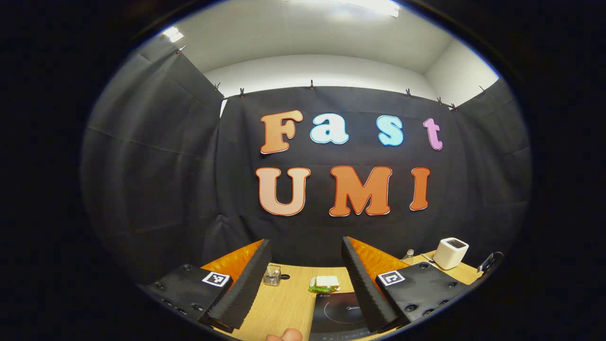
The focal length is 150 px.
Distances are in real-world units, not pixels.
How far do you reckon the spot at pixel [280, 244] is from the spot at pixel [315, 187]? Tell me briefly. Roughly 0.456 metres.
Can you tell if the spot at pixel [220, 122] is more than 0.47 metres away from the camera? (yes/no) yes
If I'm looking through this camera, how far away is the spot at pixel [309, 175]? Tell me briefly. Approximately 0.855 metres.
